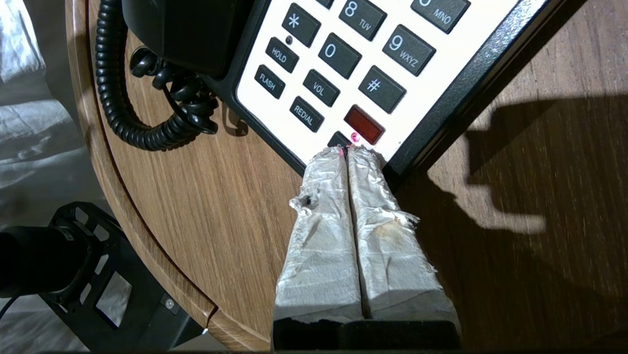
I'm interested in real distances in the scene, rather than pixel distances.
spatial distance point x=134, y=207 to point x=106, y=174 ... 3.6cm
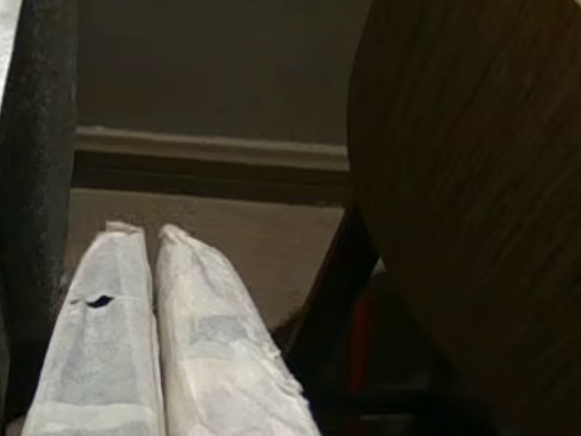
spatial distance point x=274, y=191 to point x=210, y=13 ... 27.9cm
